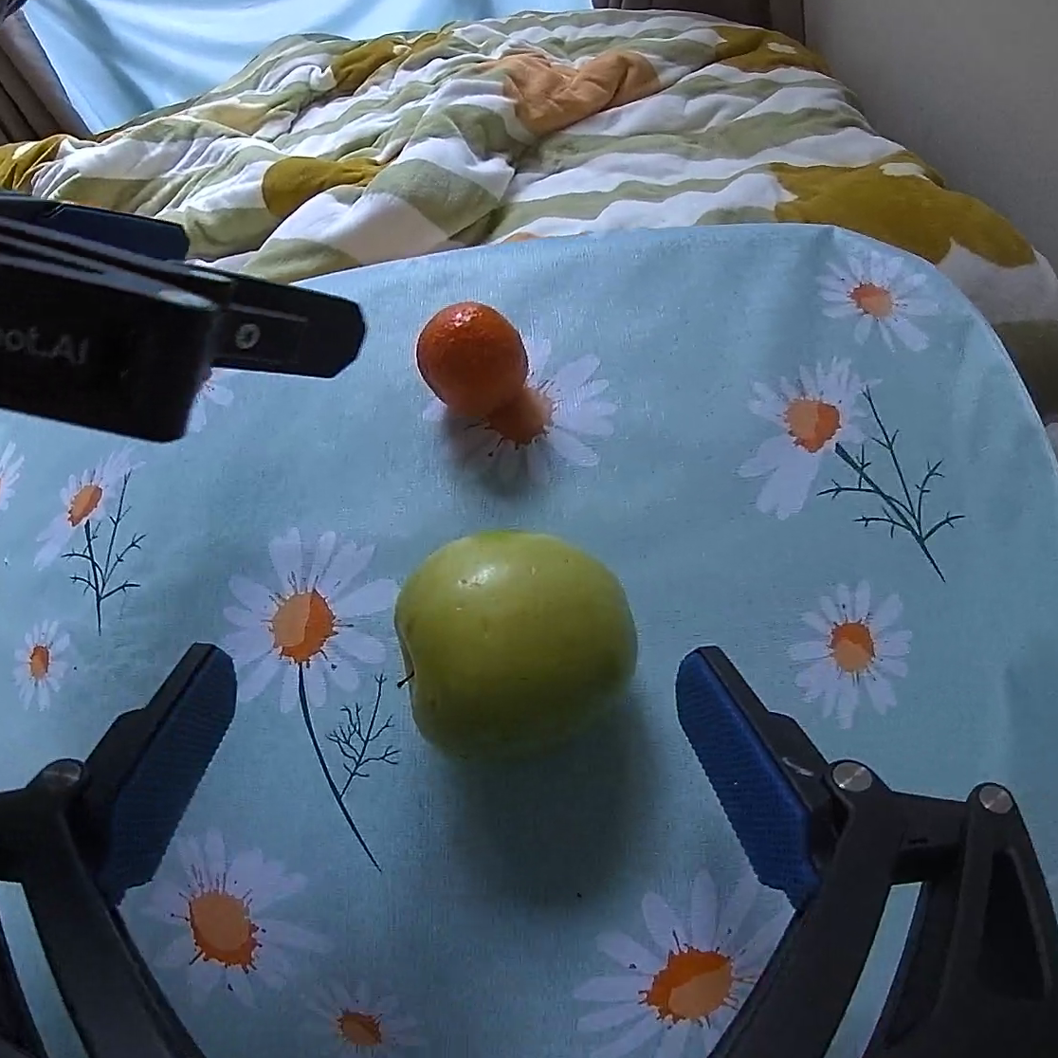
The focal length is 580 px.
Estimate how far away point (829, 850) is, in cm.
5.7
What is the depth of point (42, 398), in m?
0.06
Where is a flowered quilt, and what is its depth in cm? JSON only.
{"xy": [557, 161], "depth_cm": 57.3}
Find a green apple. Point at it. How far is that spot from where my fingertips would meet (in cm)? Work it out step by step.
Where the fingertips would meet: at (456, 656), depth ≈ 12.9 cm
Green apple: at (516, 632), depth ≈ 10.8 cm
Forward = object depth − fingertip depth = 10.8 − 12.9 = -2.1 cm
Right of the fingertips ≈ 1.1 cm
Down from the fingertips ≈ -1.1 cm
Straight-line distance = √(forward² + right² + down²) = √((-2.1)² + 1.1² + (-1.1)²) = 2.6 cm
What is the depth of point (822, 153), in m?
0.42
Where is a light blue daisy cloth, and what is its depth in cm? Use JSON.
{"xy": [806, 457], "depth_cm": 15.9}
